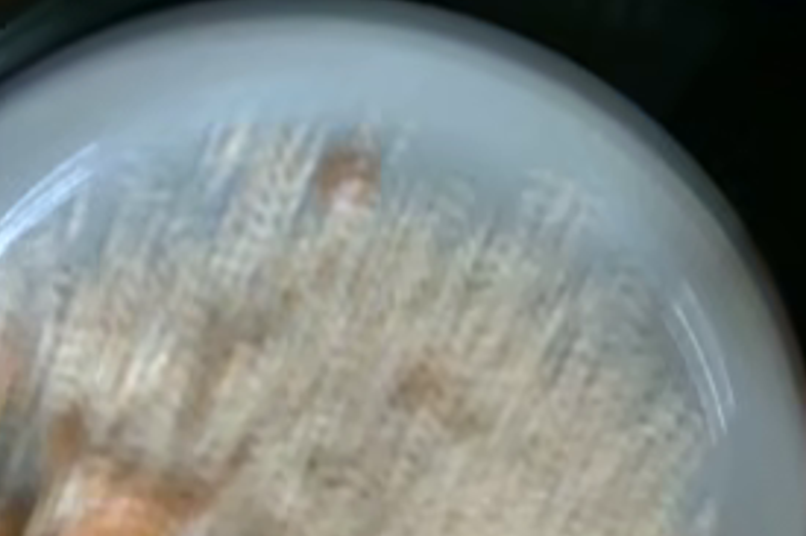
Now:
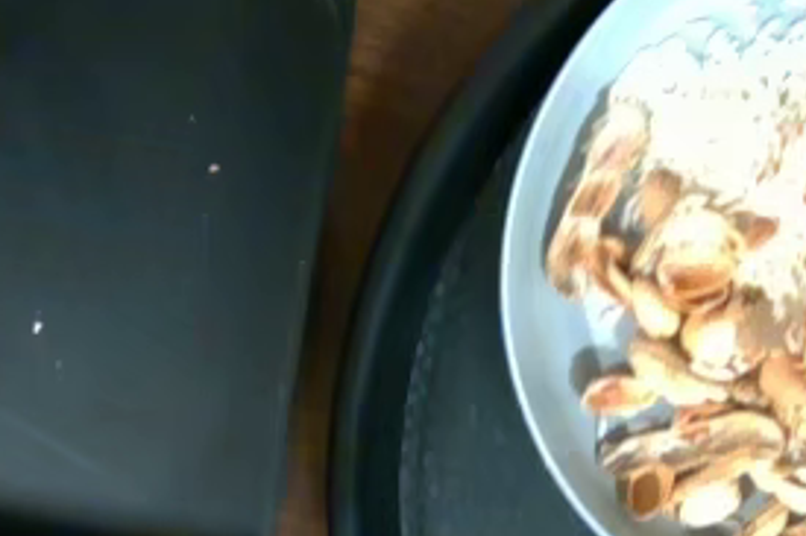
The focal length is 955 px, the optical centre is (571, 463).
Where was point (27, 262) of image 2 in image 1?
out of view
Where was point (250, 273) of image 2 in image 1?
out of view
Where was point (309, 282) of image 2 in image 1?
out of view
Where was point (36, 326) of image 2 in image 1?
out of view
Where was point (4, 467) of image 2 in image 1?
out of view
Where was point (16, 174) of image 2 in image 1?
out of view
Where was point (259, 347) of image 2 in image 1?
out of view
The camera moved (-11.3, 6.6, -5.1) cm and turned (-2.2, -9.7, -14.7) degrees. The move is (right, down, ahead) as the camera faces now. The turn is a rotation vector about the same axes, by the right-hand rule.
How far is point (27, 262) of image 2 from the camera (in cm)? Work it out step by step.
Match in image 1: out of view, so can't triangulate
Estimated depth ≈ 24.8 cm
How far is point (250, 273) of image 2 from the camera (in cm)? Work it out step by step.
Match in image 1: out of view, so can't triangulate
Estimated depth ≈ 25.1 cm
